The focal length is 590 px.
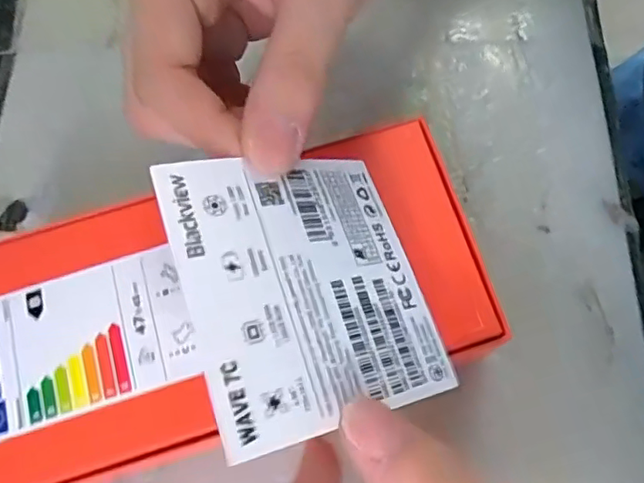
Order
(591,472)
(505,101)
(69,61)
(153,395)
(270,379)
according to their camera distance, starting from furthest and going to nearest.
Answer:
(69,61) > (505,101) > (591,472) > (153,395) > (270,379)

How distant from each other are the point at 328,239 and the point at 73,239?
0.343 ft

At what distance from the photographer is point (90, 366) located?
0.20 m

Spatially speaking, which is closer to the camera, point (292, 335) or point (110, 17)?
point (292, 335)

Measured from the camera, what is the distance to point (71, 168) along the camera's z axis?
29.9 cm

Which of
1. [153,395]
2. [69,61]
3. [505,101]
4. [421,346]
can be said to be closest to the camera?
[421,346]

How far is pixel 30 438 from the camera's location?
200 mm

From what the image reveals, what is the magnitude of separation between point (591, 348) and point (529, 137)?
10.5 centimetres

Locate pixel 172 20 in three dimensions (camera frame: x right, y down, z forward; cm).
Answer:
(-4.2, -6.2, 16.8)

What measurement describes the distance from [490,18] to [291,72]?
18.5 centimetres

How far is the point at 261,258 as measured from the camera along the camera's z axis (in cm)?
15.7

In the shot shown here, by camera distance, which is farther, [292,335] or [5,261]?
[5,261]

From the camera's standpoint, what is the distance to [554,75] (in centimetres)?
29.2

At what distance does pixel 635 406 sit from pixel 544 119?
14.0 centimetres

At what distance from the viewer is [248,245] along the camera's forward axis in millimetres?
157

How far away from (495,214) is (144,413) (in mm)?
171

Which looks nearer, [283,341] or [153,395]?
[283,341]

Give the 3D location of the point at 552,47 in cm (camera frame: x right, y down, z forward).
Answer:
(12.2, -10.2, 29.9)

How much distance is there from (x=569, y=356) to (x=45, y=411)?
0.21 metres

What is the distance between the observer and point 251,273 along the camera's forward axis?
0.15 meters

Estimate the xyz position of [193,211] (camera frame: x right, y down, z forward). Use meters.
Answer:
(-0.033, -0.008, 0.156)

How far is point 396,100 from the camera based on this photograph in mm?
297

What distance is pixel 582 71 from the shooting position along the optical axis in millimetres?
289
